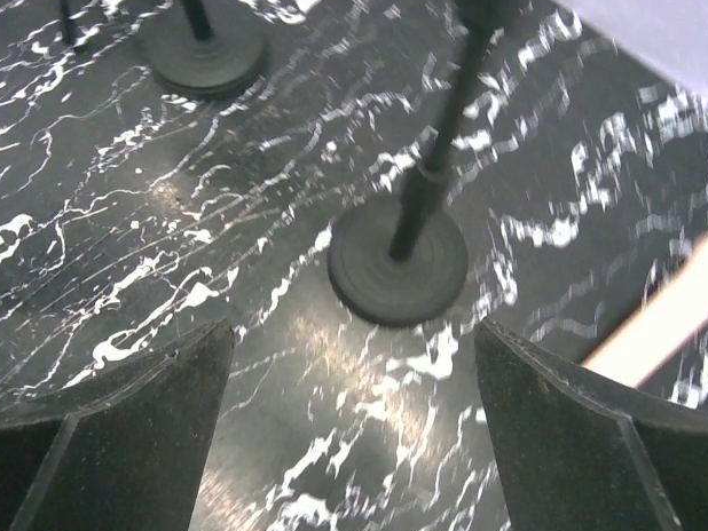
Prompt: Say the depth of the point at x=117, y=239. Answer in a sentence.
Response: Its depth is about 35.4 cm.

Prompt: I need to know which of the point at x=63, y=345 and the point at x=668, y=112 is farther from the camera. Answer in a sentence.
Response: I think the point at x=668, y=112.

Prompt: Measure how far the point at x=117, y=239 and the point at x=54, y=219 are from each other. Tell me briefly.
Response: About 5.5 cm.

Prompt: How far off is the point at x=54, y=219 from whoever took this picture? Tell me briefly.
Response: 35.7 cm or so.

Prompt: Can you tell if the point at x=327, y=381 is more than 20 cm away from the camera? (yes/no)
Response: Yes

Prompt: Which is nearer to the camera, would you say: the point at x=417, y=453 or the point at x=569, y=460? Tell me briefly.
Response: The point at x=569, y=460, I think.

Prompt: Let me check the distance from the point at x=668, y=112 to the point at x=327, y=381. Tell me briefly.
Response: 39.6 cm

